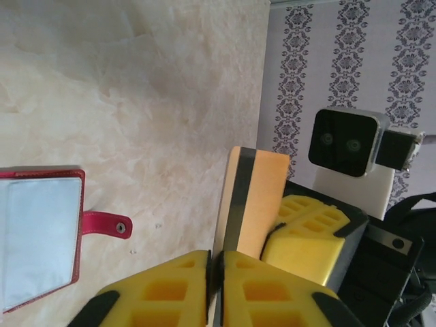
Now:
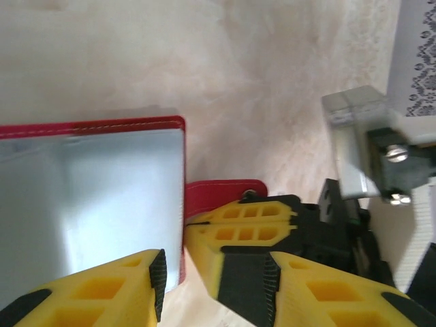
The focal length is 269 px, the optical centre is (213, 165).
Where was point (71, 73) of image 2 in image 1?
[17, 143]
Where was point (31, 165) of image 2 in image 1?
out of view
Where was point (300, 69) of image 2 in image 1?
[174, 140]
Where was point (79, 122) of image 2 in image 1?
[18, 170]
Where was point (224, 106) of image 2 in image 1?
[113, 163]
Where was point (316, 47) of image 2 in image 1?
[187, 126]
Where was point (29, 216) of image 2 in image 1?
out of view
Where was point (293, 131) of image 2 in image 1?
[168, 181]
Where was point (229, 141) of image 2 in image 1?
[116, 185]
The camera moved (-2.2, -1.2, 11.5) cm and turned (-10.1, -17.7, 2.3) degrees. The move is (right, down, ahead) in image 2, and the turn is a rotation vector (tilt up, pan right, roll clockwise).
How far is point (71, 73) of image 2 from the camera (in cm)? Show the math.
In image 1: (17, 143)
Lens distortion: small
Without the rotation = (17, 143) rotated by (10.1, 17.7, -2.3) degrees = (119, 106)
Disparity in x = 119 - 71 = 48 px
Pixels from centre = 119 - 213 = -94 px
Depth = (focal length × move right - pixels from centre × move ahead) / disparity = (269 × (-2.2) - (-94) × 11.5) / 48 = (-591.8 - (-1081)) / 48 = 489.2 / 48 = 10.2 cm
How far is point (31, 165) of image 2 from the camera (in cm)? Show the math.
In image 1: out of view, so can't triangulate
Estimated depth ≈ 9.2 cm
